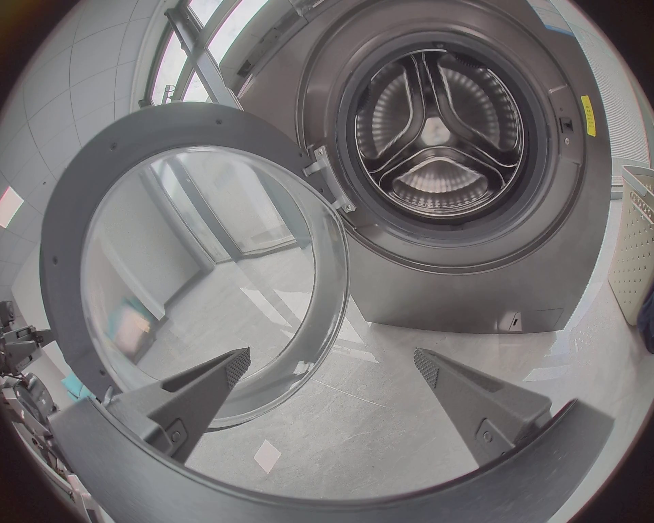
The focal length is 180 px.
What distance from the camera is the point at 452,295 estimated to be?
33.2 cm

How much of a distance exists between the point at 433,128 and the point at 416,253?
1.167ft

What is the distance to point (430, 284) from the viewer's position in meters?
0.344

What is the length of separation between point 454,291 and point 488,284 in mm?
72

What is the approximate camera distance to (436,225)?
30.5cm

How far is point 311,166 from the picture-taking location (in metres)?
0.284

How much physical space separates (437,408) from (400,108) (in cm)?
75.8

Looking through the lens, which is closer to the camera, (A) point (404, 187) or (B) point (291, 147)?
(B) point (291, 147)

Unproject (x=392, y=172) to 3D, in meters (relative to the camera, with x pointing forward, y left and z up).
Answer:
(0.508, -0.207, 0.284)

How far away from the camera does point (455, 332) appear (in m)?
0.395

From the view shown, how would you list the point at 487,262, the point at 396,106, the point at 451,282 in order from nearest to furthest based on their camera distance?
the point at 487,262, the point at 451,282, the point at 396,106

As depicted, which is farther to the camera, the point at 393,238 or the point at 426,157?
the point at 426,157

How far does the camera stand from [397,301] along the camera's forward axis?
435 millimetres

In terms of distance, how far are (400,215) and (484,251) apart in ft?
0.554

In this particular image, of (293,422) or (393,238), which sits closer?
(393,238)

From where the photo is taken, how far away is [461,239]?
25.4 centimetres

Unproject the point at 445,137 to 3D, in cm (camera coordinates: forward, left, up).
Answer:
(35.9, -31.6, 33.2)

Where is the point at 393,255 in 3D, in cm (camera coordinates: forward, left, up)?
(35.5, -13.8, 1.3)

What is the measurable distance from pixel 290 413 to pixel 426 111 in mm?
936

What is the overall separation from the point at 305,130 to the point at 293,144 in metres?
0.034

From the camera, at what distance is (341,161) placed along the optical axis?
28.0 centimetres

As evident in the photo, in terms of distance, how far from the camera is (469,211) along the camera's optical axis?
27.4 cm

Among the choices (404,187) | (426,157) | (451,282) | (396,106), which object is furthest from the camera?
(404,187)
